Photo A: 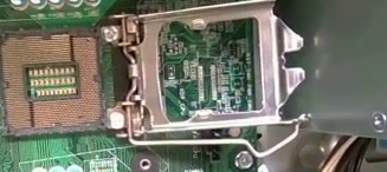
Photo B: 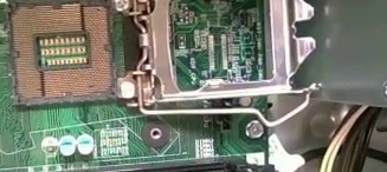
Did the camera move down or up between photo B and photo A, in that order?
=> up
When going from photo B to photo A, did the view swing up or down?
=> up
